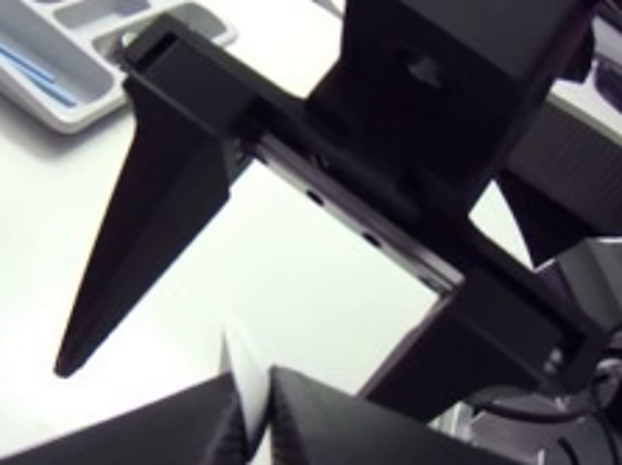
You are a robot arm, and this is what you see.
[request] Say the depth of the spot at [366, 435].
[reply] Approximately 2.8 in.
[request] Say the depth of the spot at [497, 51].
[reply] Approximately 4.5 in.
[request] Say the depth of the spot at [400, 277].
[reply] Approximately 21.4 in.
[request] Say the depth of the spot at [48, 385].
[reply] Approximately 13.3 in.
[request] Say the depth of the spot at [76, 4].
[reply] Approximately 21.6 in.
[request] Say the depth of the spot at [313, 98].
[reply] Approximately 6.7 in.
